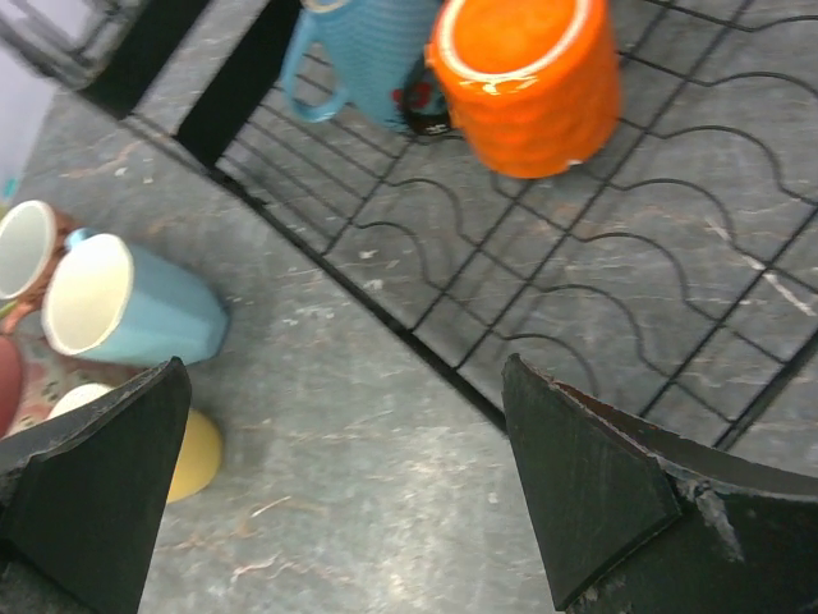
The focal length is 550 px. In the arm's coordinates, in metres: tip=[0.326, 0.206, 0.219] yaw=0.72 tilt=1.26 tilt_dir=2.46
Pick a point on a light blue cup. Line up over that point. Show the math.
Light blue cup: at (132, 312)
Where the gripper would land: (510, 437)
Error right in the picture ≈ -0.204 m
Error up in the picture ≈ 0.078 m
Picture right, in the arm's axes = (cos(yaw), sin(yaw)) = (cos(0.72), sin(0.72)) = (0.752, 0.659)
Picture up, in the arm's axes = (-sin(yaw), cos(yaw)) = (-0.659, 0.752)
Move = error right × picture right + error up × picture up = -0.204 × (0.752, 0.659) + 0.078 × (-0.659, 0.752) = (-0.205, -0.076) m
Target = tip + move = (0.326, 0.206) + (-0.205, -0.076) = (0.121, 0.130) m
Distance to move = √((-0.205)² + (-0.076)²) = 0.219 m
Already lined up (within 0.02 m)? 0.219 ≥ 0.02, so no
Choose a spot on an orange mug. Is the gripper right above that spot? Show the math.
Orange mug: at (520, 54)
Where the gripper would land: (510, 437)
Error right in the picture ≈ 0.045 m
Error up in the picture ≈ 0.164 m
Picture right, in the arm's axes = (cos(yaw), sin(yaw)) = (cos(0.72), sin(0.72)) = (0.752, 0.659)
Picture up, in the arm's axes = (-sin(yaw), cos(yaw)) = (-0.659, 0.752)
Move = error right × picture right + error up × picture up = 0.045 × (0.752, 0.659) + 0.164 × (-0.659, 0.752) = (-0.074, 0.153) m
Target = tip + move = (0.326, 0.206) + (-0.074, 0.153) = (0.252, 0.359) m
Distance to move = √((-0.074)² + 0.153²) = 0.170 m
Lined up (within 0.02 m)? 0.170 ≥ 0.02, so no
